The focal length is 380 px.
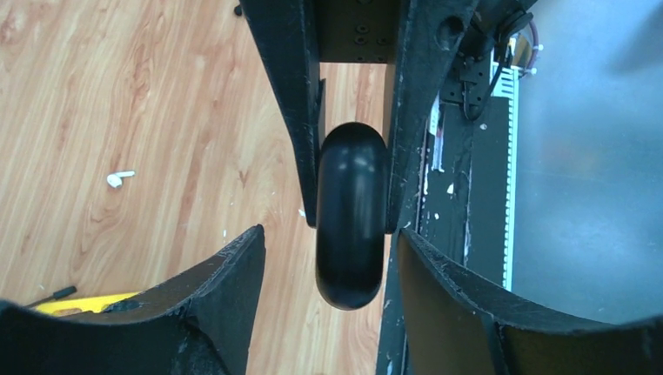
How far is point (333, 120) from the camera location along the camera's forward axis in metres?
0.520

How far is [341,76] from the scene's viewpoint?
53.6 cm

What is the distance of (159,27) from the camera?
0.528 metres

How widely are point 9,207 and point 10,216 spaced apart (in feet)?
0.037

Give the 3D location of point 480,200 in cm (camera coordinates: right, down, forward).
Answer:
(20.4, 1.8, 51.1)

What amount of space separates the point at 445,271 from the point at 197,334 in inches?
2.44

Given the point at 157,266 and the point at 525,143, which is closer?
the point at 157,266

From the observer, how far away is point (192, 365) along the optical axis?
0.235 feet

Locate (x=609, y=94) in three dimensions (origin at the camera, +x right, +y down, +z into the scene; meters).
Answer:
(0.426, -0.142, 0.568)

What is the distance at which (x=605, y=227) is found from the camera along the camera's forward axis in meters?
0.519

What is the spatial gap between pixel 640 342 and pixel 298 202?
460 millimetres

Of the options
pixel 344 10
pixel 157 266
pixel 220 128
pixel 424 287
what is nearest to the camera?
pixel 424 287

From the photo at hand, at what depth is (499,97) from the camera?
0.547m

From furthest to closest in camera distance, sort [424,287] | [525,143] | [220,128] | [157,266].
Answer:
[525,143] → [220,128] → [157,266] → [424,287]

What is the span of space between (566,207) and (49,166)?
69.0cm

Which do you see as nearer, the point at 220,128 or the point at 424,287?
the point at 424,287

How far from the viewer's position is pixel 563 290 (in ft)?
1.620

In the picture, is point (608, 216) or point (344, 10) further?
point (608, 216)

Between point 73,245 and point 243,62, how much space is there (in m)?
0.319

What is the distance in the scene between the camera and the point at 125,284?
45.0 cm

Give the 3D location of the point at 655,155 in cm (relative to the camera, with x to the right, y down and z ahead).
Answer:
(48.4, -4.8, 55.2)

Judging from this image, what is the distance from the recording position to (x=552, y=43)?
22.76 inches
